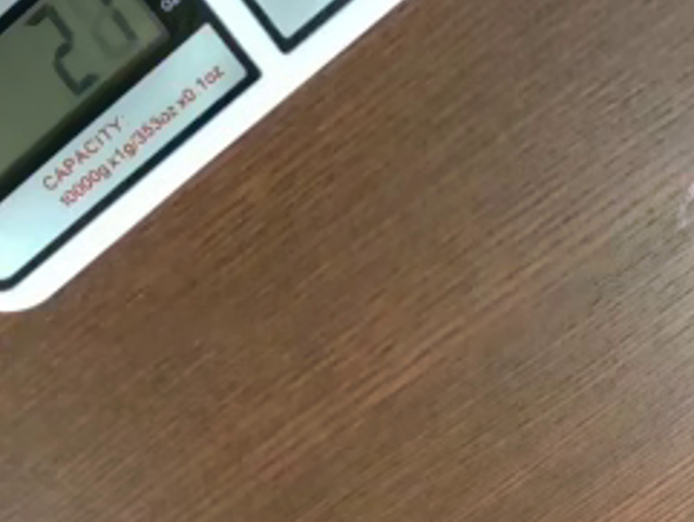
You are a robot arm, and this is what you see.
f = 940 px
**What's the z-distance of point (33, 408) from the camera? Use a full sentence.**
From the lens, point (33, 408) is about 20.3 centimetres away.

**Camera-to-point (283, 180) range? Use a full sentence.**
The depth of point (283, 180) is 20.2 centimetres.

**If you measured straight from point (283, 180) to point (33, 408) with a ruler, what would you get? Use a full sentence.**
Point (33, 408) lies at a distance from point (283, 180) of about 7.6 centimetres.

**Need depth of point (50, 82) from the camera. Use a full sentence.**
Relative to the camera, point (50, 82) sits at a depth of 17.1 centimetres.

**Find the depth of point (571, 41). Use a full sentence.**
In this image, the depth of point (571, 41) is roughly 20.7 centimetres.

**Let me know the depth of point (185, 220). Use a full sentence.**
The distance from the camera to point (185, 220) is 20.0 centimetres.

